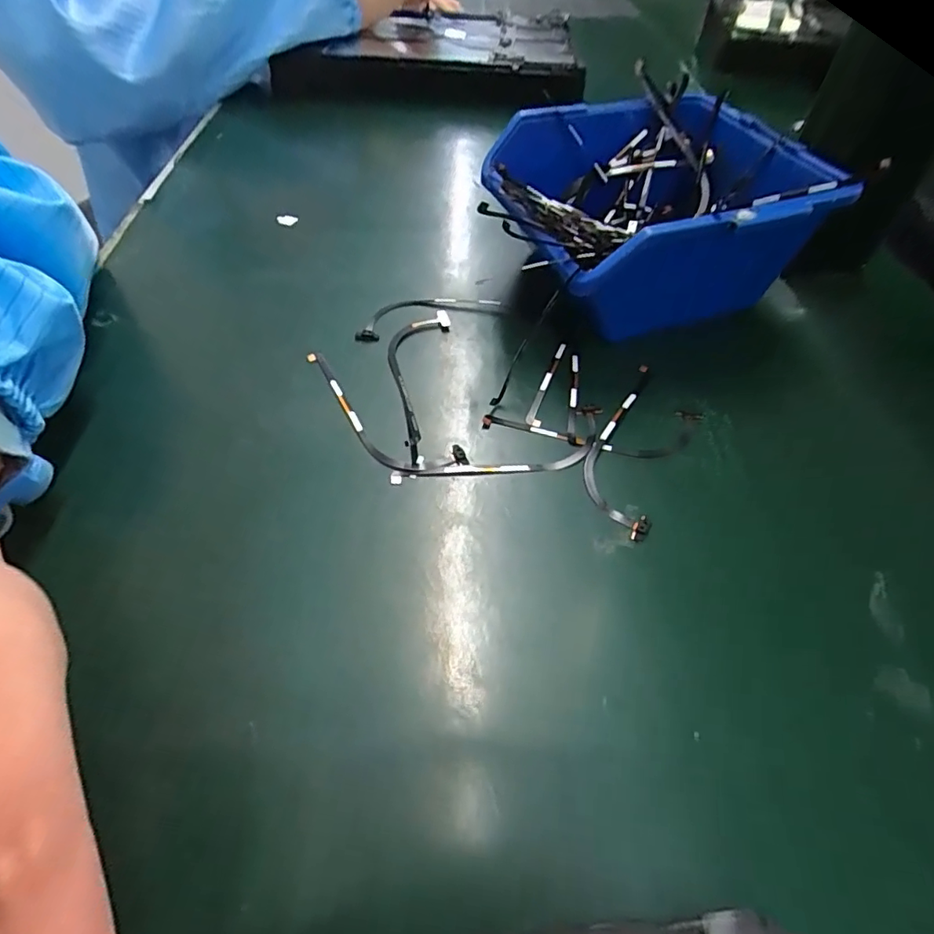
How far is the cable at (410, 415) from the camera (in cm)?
22.5
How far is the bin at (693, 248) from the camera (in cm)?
25.4
